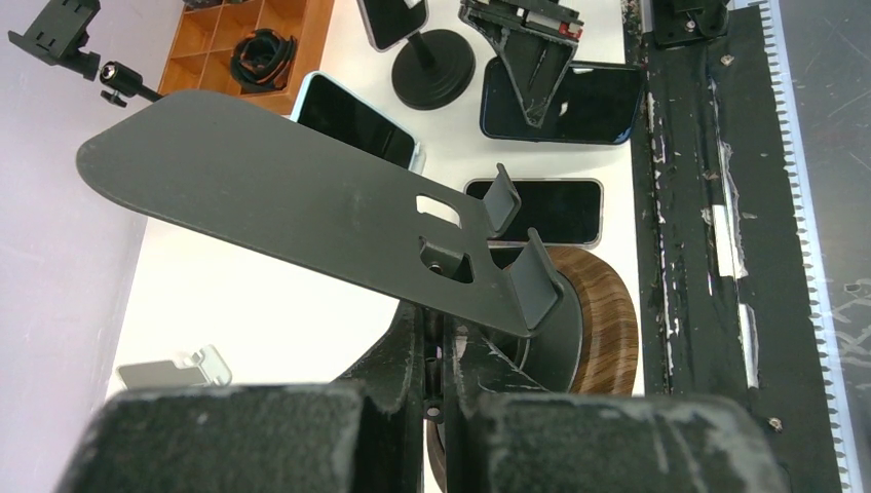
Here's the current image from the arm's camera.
Grasp planning: width of the phone stand at x=433, y=66?
(A) 6.1 cm
(B) 10.9 cm
B
I'd like the distance from the camera to the phone stand at x=433, y=66.
(A) 92.9 cm
(B) 33.8 cm
(C) 56.0 cm
C
